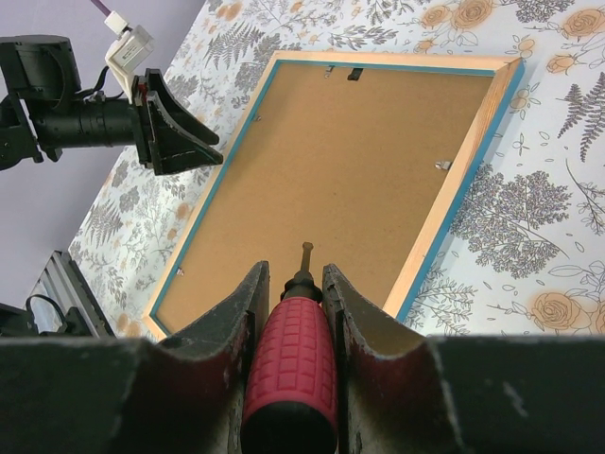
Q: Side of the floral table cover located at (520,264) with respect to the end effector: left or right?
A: right
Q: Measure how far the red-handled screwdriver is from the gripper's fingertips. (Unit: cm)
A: 7.2
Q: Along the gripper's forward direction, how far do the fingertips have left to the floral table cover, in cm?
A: 7.8
